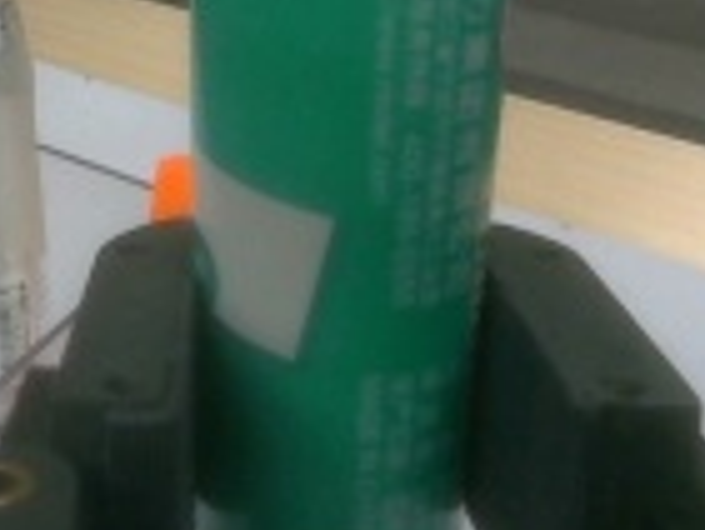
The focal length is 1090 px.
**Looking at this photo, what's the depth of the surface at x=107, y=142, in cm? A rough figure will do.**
around 40 centimetres

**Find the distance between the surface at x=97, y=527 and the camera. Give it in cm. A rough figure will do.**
around 7 centimetres

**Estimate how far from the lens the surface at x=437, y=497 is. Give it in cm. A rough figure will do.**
around 9 centimetres

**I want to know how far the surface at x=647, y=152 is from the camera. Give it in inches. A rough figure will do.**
around 17 inches

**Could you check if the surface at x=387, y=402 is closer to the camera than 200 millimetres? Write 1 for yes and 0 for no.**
1

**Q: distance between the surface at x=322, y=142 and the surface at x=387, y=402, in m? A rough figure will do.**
around 0.02 metres

